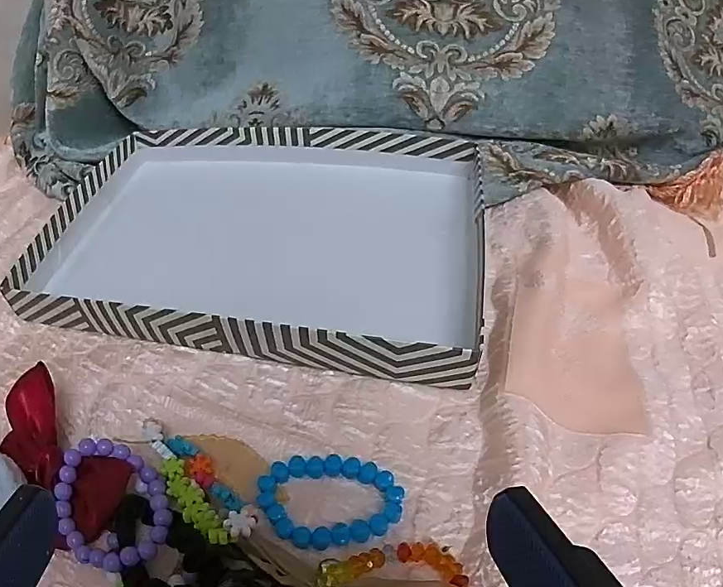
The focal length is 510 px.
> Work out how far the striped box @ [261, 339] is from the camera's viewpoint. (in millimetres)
284 mm
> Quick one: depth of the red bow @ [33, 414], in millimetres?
231 mm
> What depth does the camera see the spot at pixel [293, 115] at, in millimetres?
463 mm
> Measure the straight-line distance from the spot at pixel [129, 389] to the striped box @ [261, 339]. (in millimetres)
88 mm
